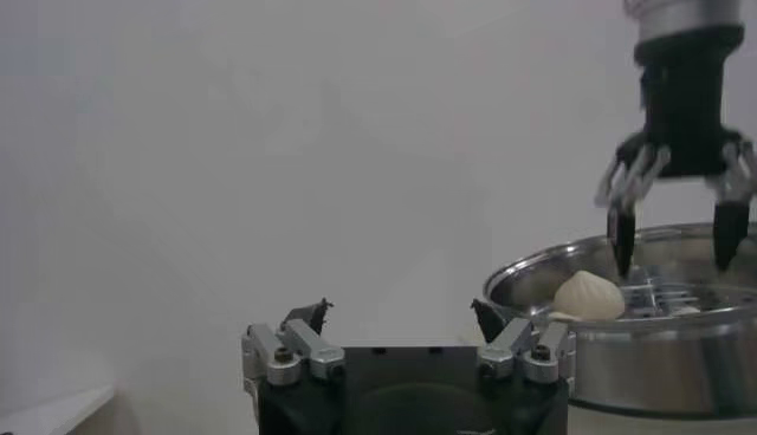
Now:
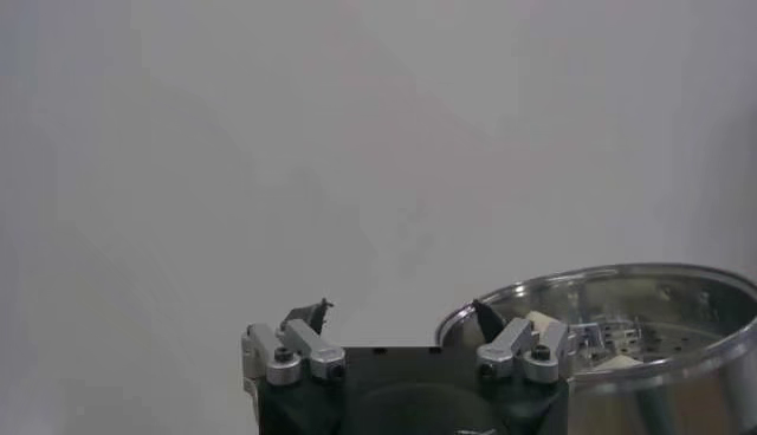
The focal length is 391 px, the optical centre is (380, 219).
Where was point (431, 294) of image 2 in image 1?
[472, 257]
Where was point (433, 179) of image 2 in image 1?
[479, 140]
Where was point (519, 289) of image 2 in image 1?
[570, 248]
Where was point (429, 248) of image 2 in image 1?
[472, 211]
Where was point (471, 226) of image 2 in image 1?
[515, 189]
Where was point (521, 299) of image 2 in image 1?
[570, 259]
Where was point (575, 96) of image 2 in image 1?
[632, 55]
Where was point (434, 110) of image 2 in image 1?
[482, 69]
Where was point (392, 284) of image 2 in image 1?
[433, 245]
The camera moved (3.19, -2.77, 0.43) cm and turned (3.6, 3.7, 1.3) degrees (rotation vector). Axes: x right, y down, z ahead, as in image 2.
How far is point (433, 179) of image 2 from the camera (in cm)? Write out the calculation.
Same point in image 1: (479, 140)
Lens distortion: small
With the camera's turn undone = (479, 140) rotated by (-3.6, -3.7, -1.3) degrees = (450, 164)
Shift in x = 450 − 433 = 17 px
Pixels from centre = 450 − 380 = 70 px
Depth = (focal length × move right − pixels from centre × move ahead) ÷ shift = (391 × 3.19 − 70 × 0.43) ÷ 17 = (1247.29 − 30.1) ÷ 17 = 1217.19 ÷ 17 = 71.6 cm
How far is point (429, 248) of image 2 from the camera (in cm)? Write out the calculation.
Same point in image 1: (472, 211)
Lens distortion: small
With the camera's turn undone = (472, 211) rotated by (-3.6, -3.7, -1.3) degrees = (446, 234)
Shift in x = 446 − 429 = 17 px
Pixels from centre = 446 − 380 = 66 px
Depth = (focal length × move right − pixels from centre × move ahead) ÷ shift = (391 × 3.19 − 66 × 0.43) ÷ 17 = (1247.29 − 28.38) ÷ 17 = 1218.91 ÷ 17 = 71.7 cm
